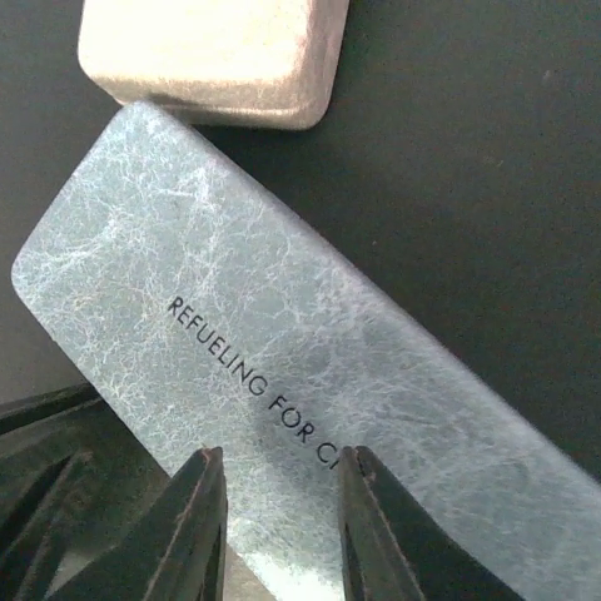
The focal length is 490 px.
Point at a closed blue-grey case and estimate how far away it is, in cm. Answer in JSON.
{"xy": [248, 301], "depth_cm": 11.1}
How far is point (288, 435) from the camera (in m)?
0.106
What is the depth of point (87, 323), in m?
0.125
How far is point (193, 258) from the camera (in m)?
0.116
